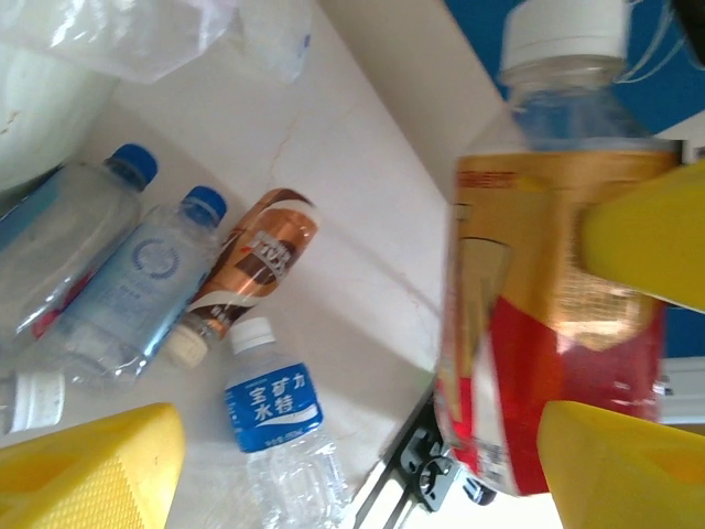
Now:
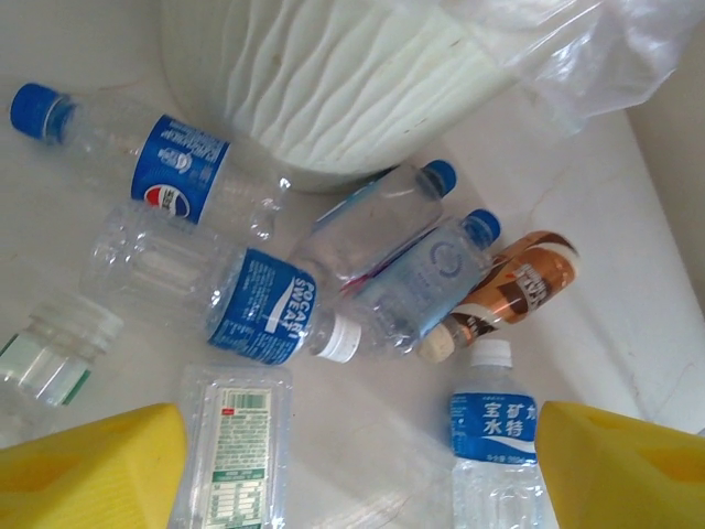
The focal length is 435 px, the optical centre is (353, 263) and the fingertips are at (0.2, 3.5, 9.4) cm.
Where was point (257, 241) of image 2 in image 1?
out of view
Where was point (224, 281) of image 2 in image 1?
out of view
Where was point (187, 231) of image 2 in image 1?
out of view
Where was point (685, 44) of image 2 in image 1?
out of view
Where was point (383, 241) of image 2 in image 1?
[64, 265]
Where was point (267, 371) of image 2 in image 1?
out of view
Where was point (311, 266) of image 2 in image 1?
out of view
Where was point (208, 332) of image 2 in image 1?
out of view
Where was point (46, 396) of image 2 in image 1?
out of view
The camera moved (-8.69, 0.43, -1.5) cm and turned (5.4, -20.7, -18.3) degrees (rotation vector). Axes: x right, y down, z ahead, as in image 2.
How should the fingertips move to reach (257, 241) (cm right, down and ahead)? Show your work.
Same point in image 1: out of view, so can't triangulate
Depth ~ 27.4 cm
Right of the camera = (x - centre x) * depth / focal length = (257 - 353) * 27.4 / 435 = -6.0 cm
Down from the camera = (y - centre y) * depth / focal length = (241 - 263) * 27.4 / 435 = -1.4 cm
From the fingertips = (right, down, depth) - fingertips = (-6.0, -1.4, 27.4) - (0.2, 3.5, 9.4) = (-6.2, -4.9, 18.0) cm
Between the fingers? no
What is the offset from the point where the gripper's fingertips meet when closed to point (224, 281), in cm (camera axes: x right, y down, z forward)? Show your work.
Same point in image 1: out of view, so can't triangulate
Depth ~ 23.7 cm
Right of the camera = (x - centre x) * depth / focal length = (224 - 353) * 23.7 / 435 = -7.0 cm
Down from the camera = (y - centre y) * depth / focal length = (281 - 263) * 23.7 / 435 = 1.0 cm
From the fingertips = (right, down, depth) - fingertips = (-7.0, 1.0, 23.7) - (0.2, 3.5, 9.4) = (-7.2, -2.5, 14.3) cm
Between the fingers? no
